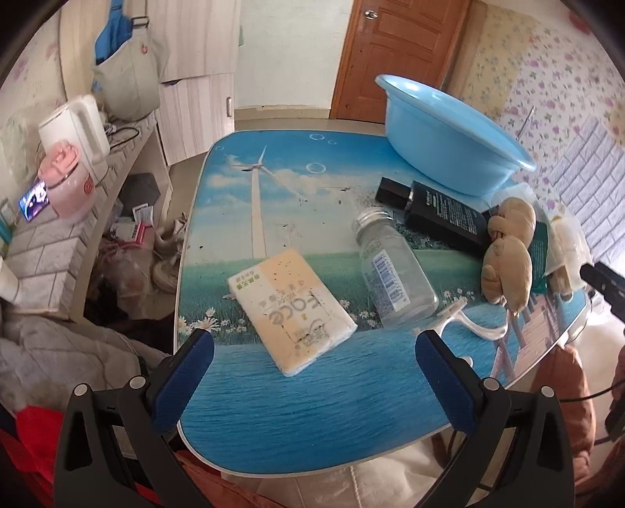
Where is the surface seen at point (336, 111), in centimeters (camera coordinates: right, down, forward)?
(15.9, -109.6, 149.8)

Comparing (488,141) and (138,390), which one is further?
(488,141)

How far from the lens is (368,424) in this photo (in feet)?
0.361

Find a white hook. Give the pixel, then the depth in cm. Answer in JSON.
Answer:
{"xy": [465, 322], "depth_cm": 14.3}

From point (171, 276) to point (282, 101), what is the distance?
1.350 meters

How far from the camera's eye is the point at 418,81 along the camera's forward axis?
1327 millimetres

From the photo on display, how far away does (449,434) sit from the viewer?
106mm

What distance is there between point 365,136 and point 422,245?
203 mm

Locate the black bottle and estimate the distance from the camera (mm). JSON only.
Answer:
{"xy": [438, 211], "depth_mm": 190}

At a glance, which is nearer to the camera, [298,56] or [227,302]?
[227,302]

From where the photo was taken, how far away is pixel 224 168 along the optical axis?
0.737 feet

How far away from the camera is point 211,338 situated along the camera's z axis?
3.98 inches

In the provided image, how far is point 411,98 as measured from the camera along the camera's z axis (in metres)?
0.185

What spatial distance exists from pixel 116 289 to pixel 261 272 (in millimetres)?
678

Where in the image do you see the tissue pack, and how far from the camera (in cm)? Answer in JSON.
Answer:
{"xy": [293, 311], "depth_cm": 12.2}

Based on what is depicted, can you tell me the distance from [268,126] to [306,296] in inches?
60.80

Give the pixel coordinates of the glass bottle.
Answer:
(395, 270)

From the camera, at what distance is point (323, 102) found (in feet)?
4.683

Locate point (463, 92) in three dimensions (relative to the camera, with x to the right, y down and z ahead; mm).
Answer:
(1156, -1312, 1244)

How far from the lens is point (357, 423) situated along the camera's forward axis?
0.110m

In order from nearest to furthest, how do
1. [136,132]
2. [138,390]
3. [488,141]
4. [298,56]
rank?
1. [138,390]
2. [488,141]
3. [136,132]
4. [298,56]

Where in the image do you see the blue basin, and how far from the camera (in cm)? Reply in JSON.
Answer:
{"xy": [449, 133], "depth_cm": 18.9}
